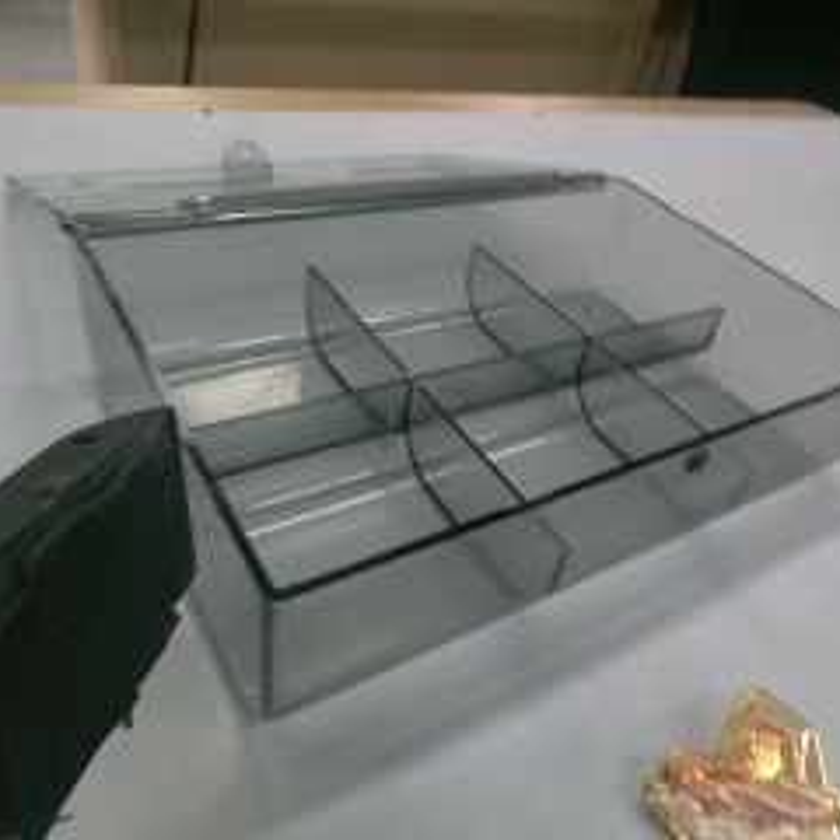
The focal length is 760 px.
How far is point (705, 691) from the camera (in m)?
0.160
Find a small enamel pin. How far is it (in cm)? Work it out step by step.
Pixel: (747, 796)
Opposite edges: (659, 763), (820, 763)
Size in the image = 820 - 659 = 161 px
Actual size ≈ 3.1 cm
Depth = focal length * actual size / size in the image = 760 * 3.1 / 161 = 14.6 cm
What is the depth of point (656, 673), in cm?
16.2
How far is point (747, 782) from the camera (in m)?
0.136
